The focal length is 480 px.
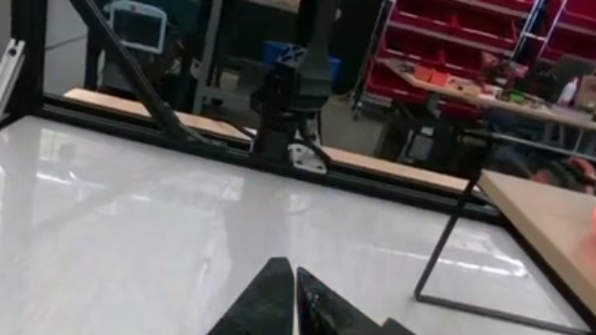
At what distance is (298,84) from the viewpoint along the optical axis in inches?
25.15

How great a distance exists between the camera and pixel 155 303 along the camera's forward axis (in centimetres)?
37.4

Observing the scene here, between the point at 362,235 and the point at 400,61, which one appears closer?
the point at 362,235

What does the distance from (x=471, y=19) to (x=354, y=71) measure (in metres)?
0.94

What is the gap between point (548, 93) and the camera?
3.40m

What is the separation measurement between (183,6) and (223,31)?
1.099 ft

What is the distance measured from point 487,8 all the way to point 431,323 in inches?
150.20

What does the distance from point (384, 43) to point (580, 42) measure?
1430 mm

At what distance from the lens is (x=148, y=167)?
0.58 m

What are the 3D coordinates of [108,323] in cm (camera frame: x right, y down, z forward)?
(-14.2, 11.7, 33.7)

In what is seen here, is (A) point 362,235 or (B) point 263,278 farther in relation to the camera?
(A) point 362,235

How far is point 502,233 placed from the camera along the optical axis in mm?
697

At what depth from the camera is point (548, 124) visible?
3.38m

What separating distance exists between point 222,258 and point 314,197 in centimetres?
21.4

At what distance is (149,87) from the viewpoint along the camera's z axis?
630 mm

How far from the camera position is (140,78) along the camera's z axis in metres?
0.62

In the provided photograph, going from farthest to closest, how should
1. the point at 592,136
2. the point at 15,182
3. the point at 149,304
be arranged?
the point at 592,136, the point at 15,182, the point at 149,304

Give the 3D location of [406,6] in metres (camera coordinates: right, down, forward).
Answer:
(0.830, -1.254, 3.937)

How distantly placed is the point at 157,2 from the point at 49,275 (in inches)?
91.82

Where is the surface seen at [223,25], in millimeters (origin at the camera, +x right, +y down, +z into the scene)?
(-428, -796, 2703)

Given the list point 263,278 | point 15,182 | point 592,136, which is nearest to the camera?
point 263,278

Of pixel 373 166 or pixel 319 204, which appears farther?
pixel 373 166

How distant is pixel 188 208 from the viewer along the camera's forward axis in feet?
1.71
